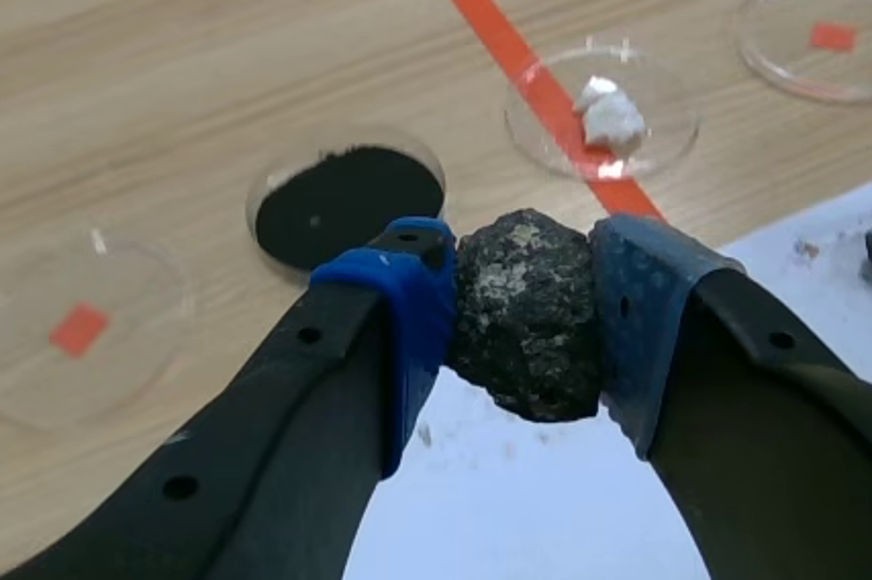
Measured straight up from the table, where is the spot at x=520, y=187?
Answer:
Roughly 0.000 m.
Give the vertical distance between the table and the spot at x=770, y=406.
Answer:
Roughly 0.184 m.
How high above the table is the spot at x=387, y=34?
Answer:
Roughly 0.000 m.
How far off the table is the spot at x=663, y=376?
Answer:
Roughly 0.165 m.
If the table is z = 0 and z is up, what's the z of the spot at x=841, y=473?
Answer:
Roughly 0.190 m.
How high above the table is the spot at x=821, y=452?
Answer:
Roughly 0.189 m.
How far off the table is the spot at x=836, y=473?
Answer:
Roughly 0.190 m.
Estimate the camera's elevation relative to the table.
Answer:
Roughly 0.273 m.
